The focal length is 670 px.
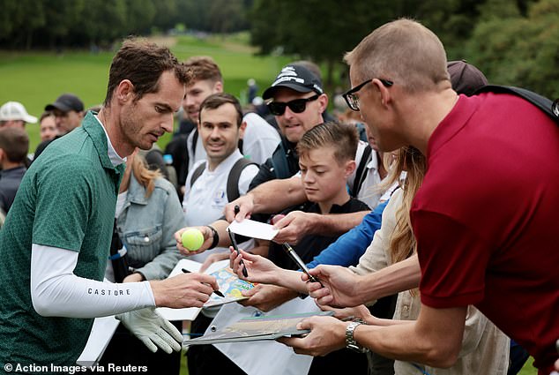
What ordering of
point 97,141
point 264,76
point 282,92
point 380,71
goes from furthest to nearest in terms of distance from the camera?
point 264,76
point 282,92
point 97,141
point 380,71

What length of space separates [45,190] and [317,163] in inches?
86.7

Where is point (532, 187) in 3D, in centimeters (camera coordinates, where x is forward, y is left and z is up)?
(232, -88, 0)

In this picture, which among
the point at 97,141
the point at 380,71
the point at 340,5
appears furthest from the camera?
the point at 340,5

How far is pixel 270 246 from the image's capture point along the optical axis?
514 cm

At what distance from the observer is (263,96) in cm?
588

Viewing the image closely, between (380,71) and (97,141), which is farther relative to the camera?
(97,141)

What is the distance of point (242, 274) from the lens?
12.9ft

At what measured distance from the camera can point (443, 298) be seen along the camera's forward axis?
2457mm

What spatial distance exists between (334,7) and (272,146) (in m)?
40.0

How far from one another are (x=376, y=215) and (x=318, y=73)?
4.49 metres

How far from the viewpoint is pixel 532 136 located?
7.86 ft

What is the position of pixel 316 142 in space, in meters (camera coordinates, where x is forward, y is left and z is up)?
(4.89, -0.27, 0.33)

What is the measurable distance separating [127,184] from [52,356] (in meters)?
2.19

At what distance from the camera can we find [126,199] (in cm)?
532

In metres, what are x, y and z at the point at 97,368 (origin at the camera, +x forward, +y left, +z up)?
(4.68, 1.28, -1.27)

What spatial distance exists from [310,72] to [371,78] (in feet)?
10.9

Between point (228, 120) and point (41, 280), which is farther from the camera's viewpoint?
point (228, 120)

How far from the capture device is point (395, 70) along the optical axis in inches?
101

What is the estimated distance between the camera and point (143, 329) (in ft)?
13.0

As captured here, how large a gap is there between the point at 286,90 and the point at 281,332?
2.89 metres

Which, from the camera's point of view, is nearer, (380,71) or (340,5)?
(380,71)

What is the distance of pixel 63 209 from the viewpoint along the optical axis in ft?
10.0
